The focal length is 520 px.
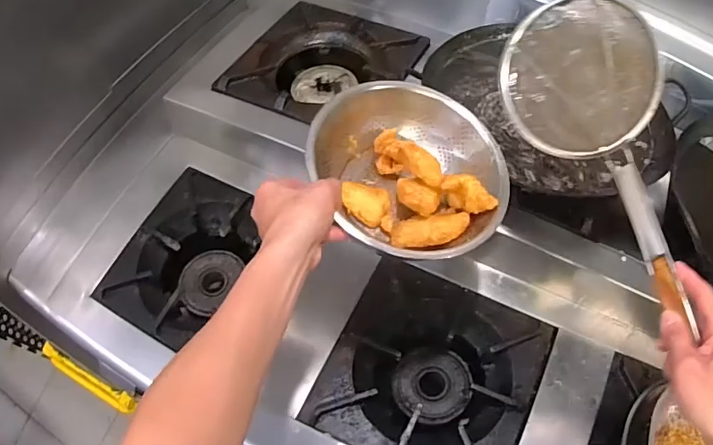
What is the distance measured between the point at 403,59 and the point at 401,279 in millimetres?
396

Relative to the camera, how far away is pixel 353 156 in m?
0.639

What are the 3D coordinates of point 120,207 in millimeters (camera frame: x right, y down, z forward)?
(-436, -33, 891)

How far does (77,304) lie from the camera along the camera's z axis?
2.643ft

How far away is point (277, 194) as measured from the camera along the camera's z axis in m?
0.472

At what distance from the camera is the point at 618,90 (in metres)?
0.489

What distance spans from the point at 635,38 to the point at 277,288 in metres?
0.444

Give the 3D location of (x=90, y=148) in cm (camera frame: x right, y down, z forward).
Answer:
(-50.7, -14.4, 89.4)

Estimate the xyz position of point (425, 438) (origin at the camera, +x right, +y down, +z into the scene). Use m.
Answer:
(0.089, 0.296, 0.671)

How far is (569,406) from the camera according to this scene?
68.9 centimetres

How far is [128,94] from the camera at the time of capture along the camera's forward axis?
92.6 cm

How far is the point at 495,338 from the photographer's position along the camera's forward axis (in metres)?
0.765

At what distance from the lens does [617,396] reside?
0.694m

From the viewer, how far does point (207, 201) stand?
881 millimetres
